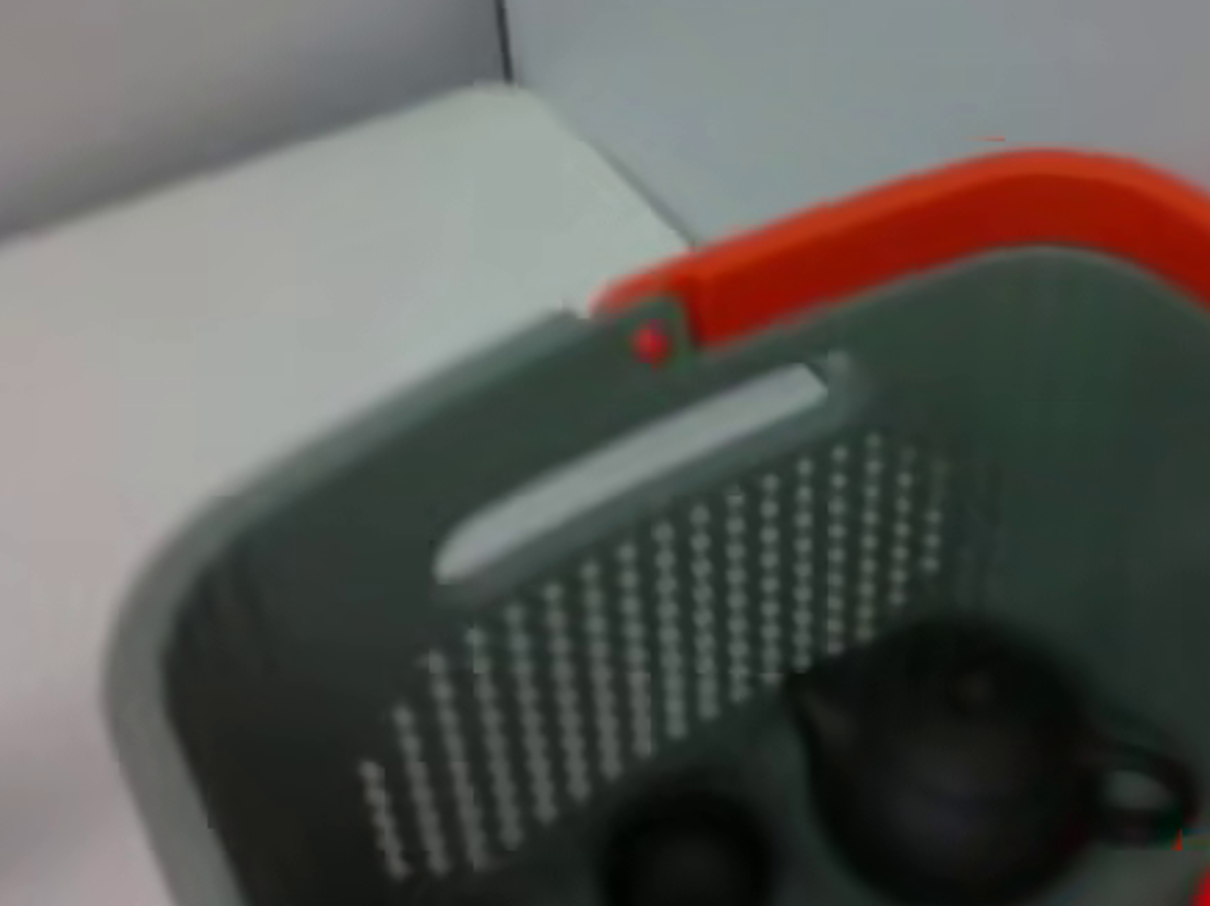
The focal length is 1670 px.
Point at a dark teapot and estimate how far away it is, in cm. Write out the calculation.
Position in the image: (967, 774)
Edges: (932, 622), (1043, 885)
Span in the image = √((1043 − 932)² + (885 − 622)²) = 285 px
Actual span ≈ 7.2 cm
Depth = focal length × actual span ÷ span in the image = 1670 × 7.2 ÷ 285 = 42.2 cm
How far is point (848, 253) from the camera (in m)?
0.376
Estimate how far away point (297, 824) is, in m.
0.353
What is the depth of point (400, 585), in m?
0.344
